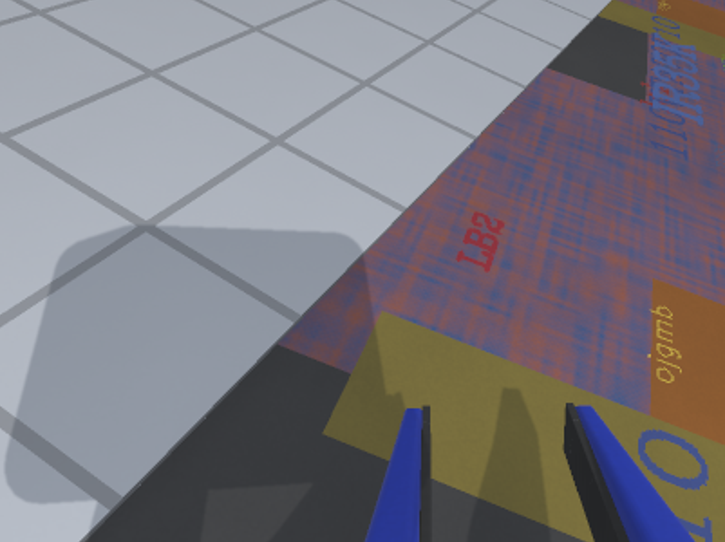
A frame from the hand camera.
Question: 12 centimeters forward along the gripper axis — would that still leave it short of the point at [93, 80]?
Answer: nope

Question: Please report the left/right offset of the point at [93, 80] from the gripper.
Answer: 10.2 centimeters left, more or less.

